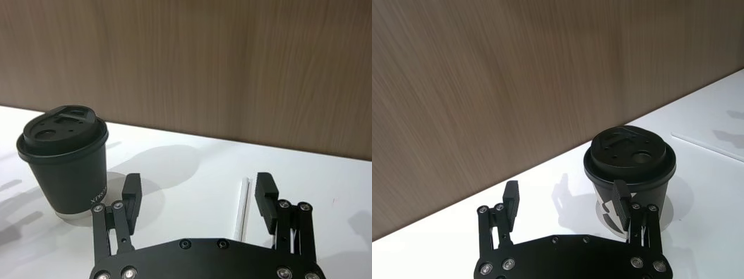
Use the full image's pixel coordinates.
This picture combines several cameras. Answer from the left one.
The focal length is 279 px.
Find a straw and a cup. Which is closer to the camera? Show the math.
Straw: pixel (242, 208), depth ≈ 32.3 cm
Cup: pixel (67, 160), depth ≈ 25.7 cm
Depths: 25.7 < 32.3
Closer: cup
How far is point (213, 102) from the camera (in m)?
0.431
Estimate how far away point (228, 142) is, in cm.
44.2
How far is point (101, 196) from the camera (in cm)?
31.2
